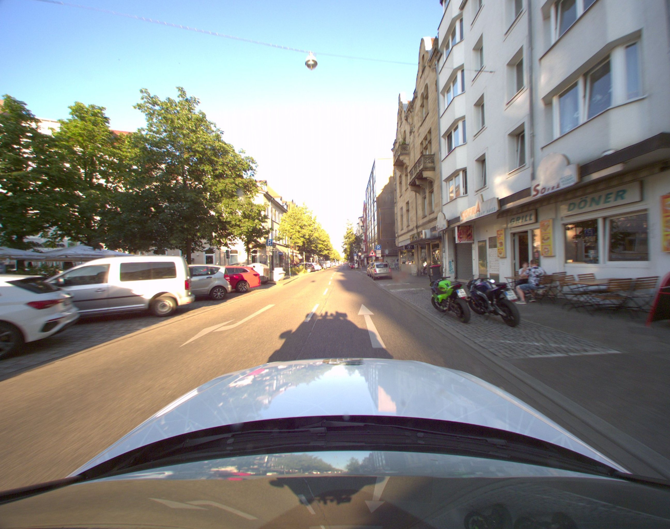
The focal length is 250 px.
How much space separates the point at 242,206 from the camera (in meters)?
14.3

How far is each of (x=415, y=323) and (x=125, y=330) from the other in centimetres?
726

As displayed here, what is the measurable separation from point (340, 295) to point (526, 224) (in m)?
8.14

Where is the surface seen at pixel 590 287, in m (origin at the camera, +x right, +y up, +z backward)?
(7.18, -0.68, -7.17)

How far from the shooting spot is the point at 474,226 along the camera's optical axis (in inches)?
521

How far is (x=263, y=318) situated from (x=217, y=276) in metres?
4.97

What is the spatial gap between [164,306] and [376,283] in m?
14.3

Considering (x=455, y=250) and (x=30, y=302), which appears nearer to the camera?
(x=30, y=302)

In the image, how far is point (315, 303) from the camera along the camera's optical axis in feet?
31.5

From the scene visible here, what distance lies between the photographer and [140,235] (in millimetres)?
12835

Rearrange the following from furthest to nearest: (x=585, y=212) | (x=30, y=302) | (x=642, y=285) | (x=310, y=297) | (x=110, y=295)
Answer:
1. (x=310, y=297)
2. (x=585, y=212)
3. (x=110, y=295)
4. (x=642, y=285)
5. (x=30, y=302)

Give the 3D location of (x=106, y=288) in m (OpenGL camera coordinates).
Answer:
(-6.26, -0.68, -6.74)

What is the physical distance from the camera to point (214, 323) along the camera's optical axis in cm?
666

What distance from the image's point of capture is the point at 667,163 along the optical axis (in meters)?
5.23

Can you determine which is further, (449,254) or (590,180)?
(449,254)

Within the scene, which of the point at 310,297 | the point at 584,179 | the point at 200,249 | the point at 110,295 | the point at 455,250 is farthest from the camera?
the point at 200,249

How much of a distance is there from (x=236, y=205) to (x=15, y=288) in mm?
10173

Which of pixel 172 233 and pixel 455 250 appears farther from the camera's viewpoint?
pixel 455 250

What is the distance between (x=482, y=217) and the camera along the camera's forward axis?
477 inches

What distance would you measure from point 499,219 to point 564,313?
5988 mm

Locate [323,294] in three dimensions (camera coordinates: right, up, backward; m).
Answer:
(-0.82, -1.57, -12.77)

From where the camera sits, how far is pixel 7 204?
13.7 metres

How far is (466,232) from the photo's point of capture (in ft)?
43.4
